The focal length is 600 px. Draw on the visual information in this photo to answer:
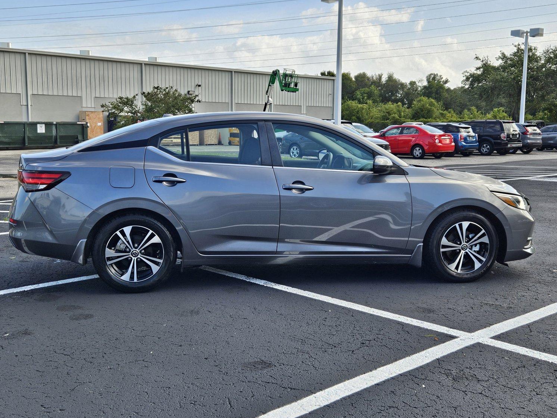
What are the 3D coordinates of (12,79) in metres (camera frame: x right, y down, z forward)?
(-18.01, -8.78, 40.74)

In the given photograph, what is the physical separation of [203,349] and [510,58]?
69.1 meters

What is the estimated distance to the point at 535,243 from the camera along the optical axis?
7.68 metres

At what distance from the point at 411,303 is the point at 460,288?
0.73 metres

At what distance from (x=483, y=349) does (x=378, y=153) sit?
7.11 ft

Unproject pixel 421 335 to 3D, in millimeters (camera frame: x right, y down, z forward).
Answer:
(1010, 888, 4263)

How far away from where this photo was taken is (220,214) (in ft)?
17.0

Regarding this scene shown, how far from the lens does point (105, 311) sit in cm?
477

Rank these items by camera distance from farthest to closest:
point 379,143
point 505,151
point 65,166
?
point 505,151 → point 379,143 → point 65,166

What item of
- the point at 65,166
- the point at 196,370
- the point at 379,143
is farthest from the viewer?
the point at 379,143

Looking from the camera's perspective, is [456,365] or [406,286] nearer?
[456,365]

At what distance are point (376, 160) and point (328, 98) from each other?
183ft

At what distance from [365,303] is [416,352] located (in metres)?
1.12

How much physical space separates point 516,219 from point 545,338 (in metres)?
1.74

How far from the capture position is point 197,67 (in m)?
50.3

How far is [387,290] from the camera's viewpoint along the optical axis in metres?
5.43

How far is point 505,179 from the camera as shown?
1741 centimetres

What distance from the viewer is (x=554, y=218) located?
32.6 feet

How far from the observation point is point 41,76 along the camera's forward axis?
42085 millimetres

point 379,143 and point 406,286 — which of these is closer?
point 406,286

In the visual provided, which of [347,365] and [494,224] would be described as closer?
[347,365]

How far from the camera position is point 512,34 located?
4099cm

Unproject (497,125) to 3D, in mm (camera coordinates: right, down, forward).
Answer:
(11185, -4278, 30932)
